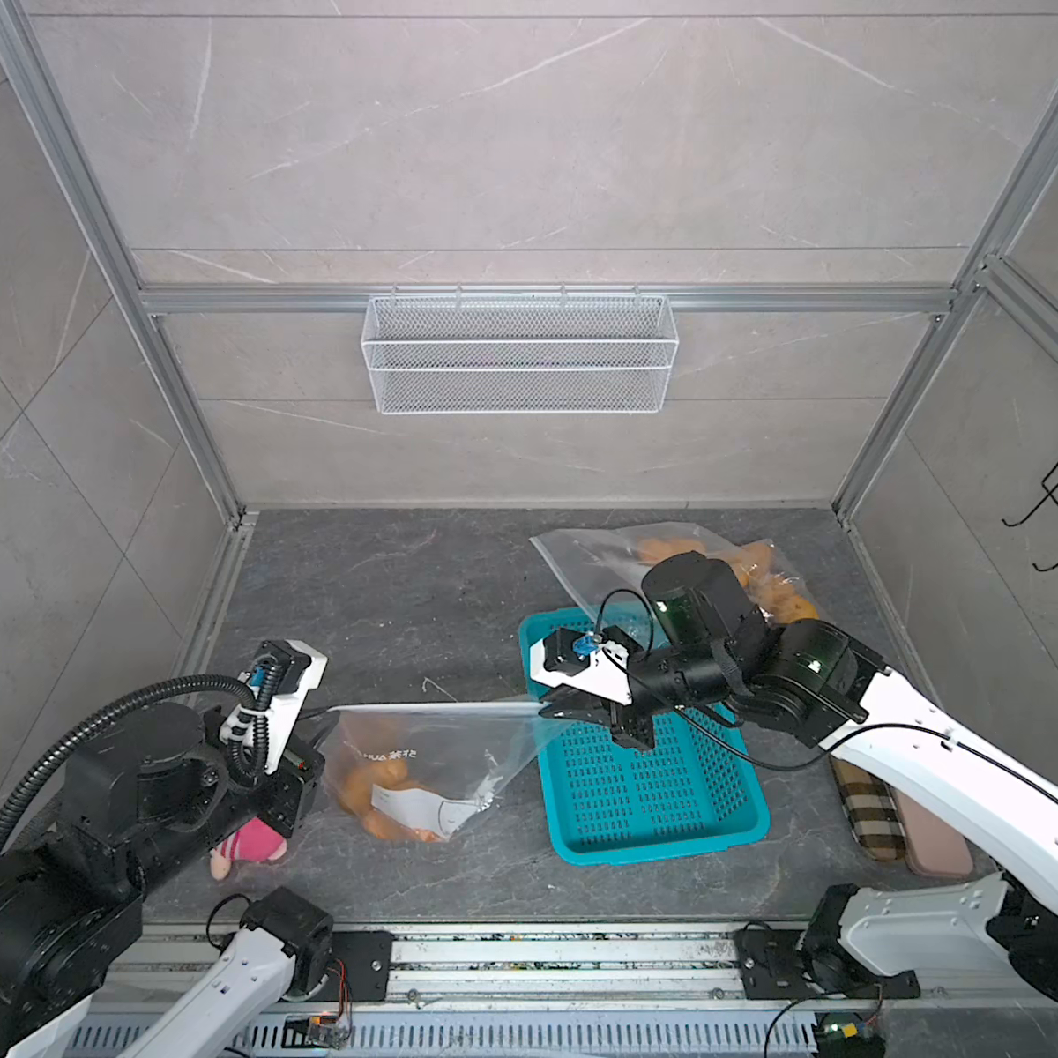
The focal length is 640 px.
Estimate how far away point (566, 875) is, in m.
0.819
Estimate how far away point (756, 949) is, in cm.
75.8
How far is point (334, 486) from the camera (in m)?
1.243
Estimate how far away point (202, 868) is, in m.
0.822
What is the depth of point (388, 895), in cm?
80.5
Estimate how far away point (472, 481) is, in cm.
124.5
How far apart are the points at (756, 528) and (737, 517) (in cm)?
4.1
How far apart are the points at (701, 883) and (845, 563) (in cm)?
64.3
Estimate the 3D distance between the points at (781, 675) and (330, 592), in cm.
82.3
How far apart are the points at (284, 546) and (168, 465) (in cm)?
23.1
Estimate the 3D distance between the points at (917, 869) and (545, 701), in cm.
57.6
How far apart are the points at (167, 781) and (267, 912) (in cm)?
37.6
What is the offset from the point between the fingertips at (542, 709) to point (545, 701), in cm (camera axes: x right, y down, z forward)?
0.2, -1.0, -1.0
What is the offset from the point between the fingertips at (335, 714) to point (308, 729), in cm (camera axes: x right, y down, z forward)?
-0.4, -0.4, -6.6
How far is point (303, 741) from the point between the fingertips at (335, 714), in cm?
7.8
